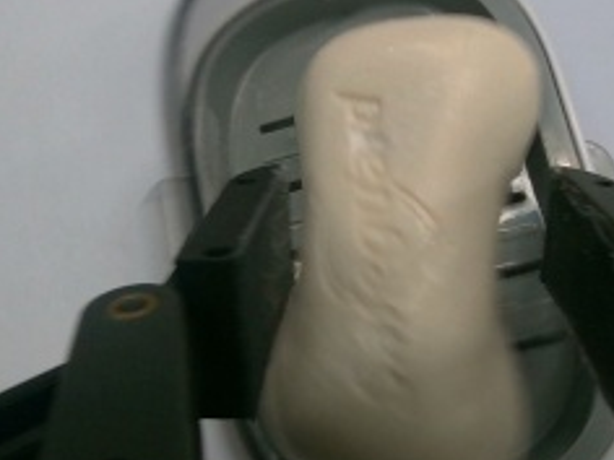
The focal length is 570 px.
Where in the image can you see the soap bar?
(404, 263)

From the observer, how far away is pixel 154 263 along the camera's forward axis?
6.62 inches

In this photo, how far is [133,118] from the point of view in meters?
0.176

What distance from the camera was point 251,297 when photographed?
0.252 ft

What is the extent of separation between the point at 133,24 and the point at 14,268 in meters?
0.080

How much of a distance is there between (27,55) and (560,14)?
16.3 centimetres

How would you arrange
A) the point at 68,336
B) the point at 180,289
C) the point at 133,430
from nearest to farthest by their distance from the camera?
the point at 133,430, the point at 180,289, the point at 68,336

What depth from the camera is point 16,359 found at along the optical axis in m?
0.168

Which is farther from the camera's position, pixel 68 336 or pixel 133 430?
pixel 68 336

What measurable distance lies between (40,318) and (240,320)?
0.115 meters

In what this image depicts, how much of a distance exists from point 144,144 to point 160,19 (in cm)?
4.0

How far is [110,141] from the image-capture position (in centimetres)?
17.5

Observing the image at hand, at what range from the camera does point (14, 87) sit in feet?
0.594

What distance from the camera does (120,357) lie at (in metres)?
0.065

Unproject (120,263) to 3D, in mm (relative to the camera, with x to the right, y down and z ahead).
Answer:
(-52, 10, 169)

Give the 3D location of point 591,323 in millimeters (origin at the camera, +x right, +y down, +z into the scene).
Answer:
(40, 13, 76)

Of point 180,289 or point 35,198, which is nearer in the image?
point 180,289

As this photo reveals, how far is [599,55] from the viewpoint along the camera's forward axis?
0.529 feet
